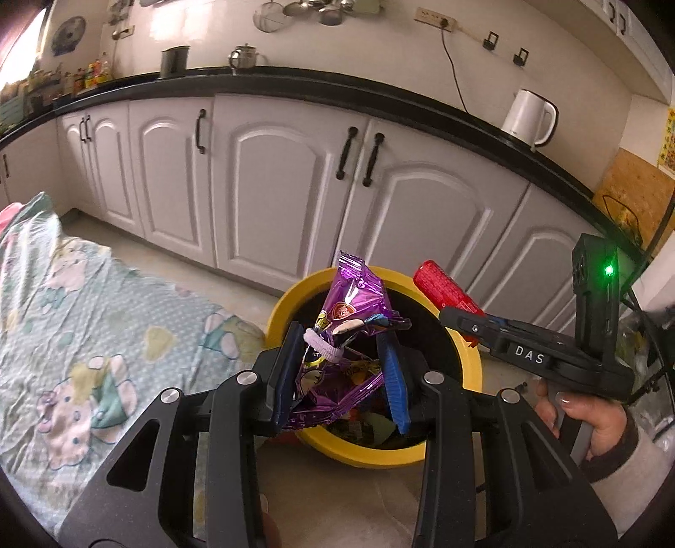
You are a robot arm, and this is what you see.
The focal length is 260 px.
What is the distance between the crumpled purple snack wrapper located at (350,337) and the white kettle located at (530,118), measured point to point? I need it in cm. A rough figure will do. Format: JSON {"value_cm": 103}
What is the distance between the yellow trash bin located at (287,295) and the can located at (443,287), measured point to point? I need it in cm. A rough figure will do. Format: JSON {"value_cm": 18}
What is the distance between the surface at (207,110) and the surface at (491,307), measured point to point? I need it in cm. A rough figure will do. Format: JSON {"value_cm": 100}
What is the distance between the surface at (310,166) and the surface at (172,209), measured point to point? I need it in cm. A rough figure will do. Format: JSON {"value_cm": 55}
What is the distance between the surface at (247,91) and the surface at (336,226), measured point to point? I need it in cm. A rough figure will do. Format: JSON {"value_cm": 42}
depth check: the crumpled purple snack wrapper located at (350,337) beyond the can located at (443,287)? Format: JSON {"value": false}
